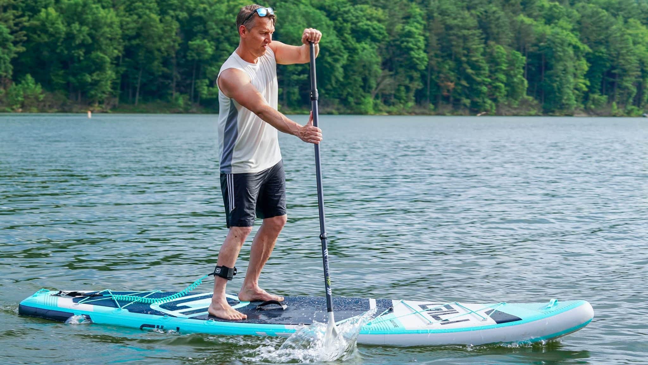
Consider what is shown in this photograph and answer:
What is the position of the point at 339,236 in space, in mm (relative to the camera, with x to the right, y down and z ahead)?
(257, 916, 13070)

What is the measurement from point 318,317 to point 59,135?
41.3m

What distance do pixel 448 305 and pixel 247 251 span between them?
16.9 feet

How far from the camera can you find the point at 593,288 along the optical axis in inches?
367

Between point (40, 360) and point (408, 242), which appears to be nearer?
point (40, 360)

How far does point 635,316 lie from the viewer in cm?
807

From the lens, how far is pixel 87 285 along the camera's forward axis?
9492 millimetres

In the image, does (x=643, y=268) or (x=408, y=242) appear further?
(x=408, y=242)

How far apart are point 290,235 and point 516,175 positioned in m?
13.5

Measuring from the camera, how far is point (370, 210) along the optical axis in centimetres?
1614

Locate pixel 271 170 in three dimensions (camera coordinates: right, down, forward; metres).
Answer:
(-0.50, -0.11, 7.29)

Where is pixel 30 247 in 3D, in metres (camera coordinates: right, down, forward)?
(-4.47, 0.99, 11.65)

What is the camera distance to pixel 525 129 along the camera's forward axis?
230 ft

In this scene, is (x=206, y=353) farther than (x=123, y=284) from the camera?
No

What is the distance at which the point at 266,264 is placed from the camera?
10.8 meters

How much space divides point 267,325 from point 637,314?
4029 mm

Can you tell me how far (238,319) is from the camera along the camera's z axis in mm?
7254

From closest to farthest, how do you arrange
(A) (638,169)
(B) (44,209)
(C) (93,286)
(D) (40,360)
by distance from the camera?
1. (D) (40,360)
2. (C) (93,286)
3. (B) (44,209)
4. (A) (638,169)

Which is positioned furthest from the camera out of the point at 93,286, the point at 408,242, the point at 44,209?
the point at 44,209

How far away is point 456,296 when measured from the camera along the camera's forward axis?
903cm

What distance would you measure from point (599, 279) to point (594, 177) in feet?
50.0

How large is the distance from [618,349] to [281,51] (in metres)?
4.22

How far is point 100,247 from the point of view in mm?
11766
